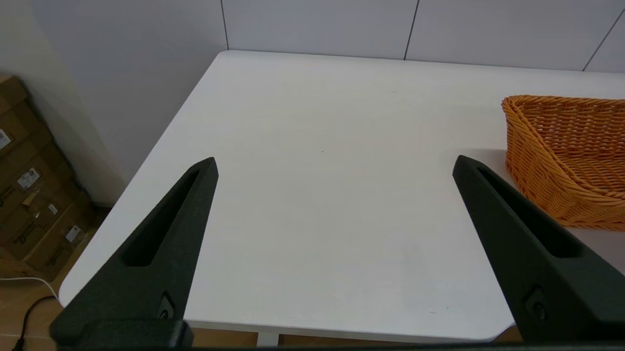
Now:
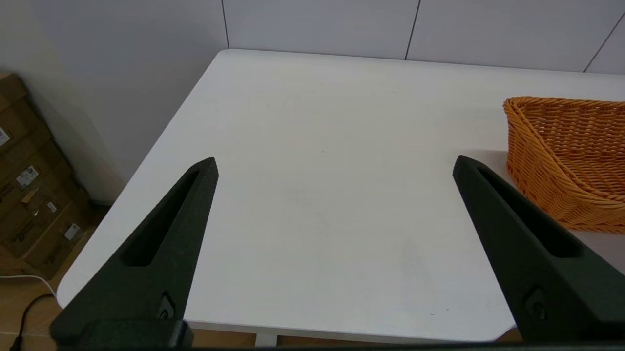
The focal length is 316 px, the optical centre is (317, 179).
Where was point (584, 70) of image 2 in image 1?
[582, 69]
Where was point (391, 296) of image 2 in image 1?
[391, 295]
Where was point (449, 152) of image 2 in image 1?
[448, 152]
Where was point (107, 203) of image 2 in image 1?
[108, 204]
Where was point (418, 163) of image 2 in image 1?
[418, 162]
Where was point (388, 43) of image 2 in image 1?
[387, 43]
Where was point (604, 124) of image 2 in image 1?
[602, 122]
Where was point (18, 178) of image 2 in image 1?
[20, 180]
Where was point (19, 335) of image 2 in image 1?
[21, 337]
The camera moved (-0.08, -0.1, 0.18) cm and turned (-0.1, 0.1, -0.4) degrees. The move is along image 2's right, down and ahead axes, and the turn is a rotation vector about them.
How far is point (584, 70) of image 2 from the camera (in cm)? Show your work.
Match in image 1: (582, 69)
Lens distortion: small
With the camera's turn undone = (582, 69) rotated by (0.1, -0.1, 0.4) degrees = (582, 70)
Disparity in x = 582 - 584 = -2 px, too small to triangulate
Depth ~ 72.2 cm
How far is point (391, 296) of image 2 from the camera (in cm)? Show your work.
Match in image 1: (391, 295)
Lens distortion: small
With the camera's turn undone = (391, 295) rotated by (0.1, -0.1, 0.4) degrees = (390, 295)
Disparity in x = 390 - 391 = -1 px, too small to triangulate
Depth ~ 30.9 cm
